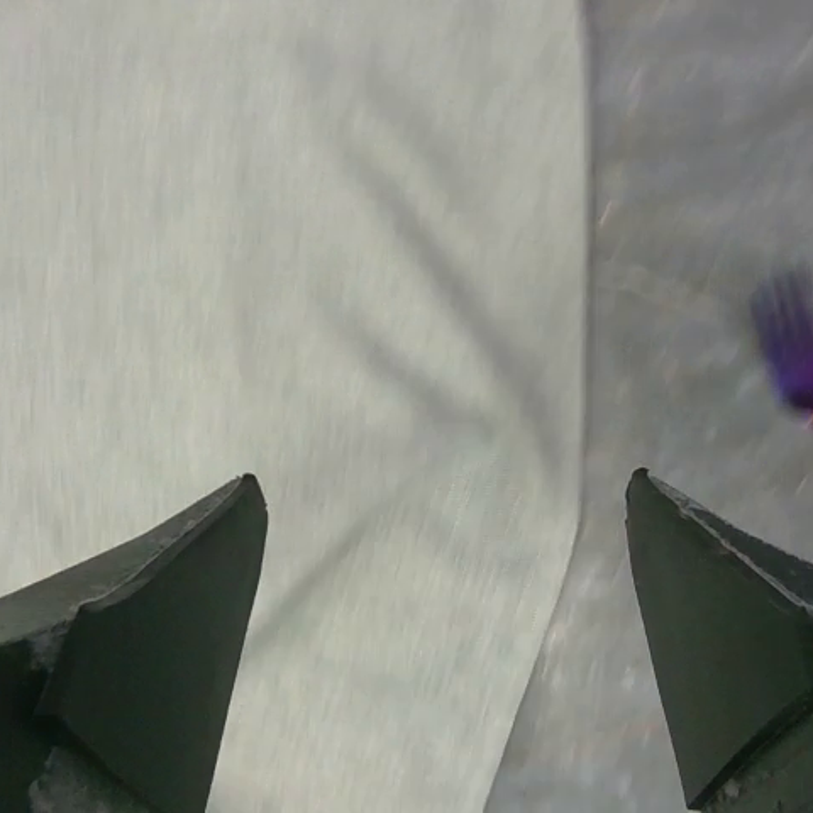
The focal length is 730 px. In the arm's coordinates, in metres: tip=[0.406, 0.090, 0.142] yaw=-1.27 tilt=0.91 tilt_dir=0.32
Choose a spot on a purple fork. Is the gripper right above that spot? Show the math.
Purple fork: pixel (781, 304)
Spot straight below the gripper: (455, 460)
Offset right in the picture ≈ 0.126 m
Offset up in the picture ≈ 0.061 m
Picture right, in the arm's axes = (cos(yaw), sin(yaw)) = (cos(-1.27), sin(-1.27)) = (0.296, -0.955)
Picture up, in the arm's axes = (-sin(yaw), cos(yaw)) = (0.955, 0.296)
Move = offset right · picture right + offset up · picture up = 0.126 · (0.296, -0.955) + 0.061 · (0.955, 0.296) = (0.096, -0.102) m
Target = tip + move = (0.406, 0.090) + (0.096, -0.102) = (0.502, -0.012) m
Length of the move = √(0.096² + (-0.102)²) = 0.140 m
Lined up (within 0.02 m)? 0.140 ≥ 0.02, so no
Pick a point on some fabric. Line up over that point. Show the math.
Fabric: pixel (163, 241)
Spot straight below the gripper: (455, 460)
Offset right in the picture ≈ -0.115 m
Offset up in the picture ≈ 0.086 m
Picture right, in the arm's axes = (cos(yaw), sin(yaw)) = (cos(-1.27), sin(-1.27)) = (0.296, -0.955)
Picture up, in the arm's axes = (-sin(yaw), cos(yaw)) = (0.955, 0.296)
Move = offset right · picture right + offset up · picture up = -0.115 · (0.296, -0.955) + 0.086 · (0.955, 0.296) = (0.048, 0.135) m
Target = tip + move = (0.406, 0.090) + (0.048, 0.135) = (0.454, 0.225) m
Length of the move = √(0.048² + 0.135²) = 0.143 m
Already lined up (within 0.02 m)? 0.143 ≥ 0.02, so no
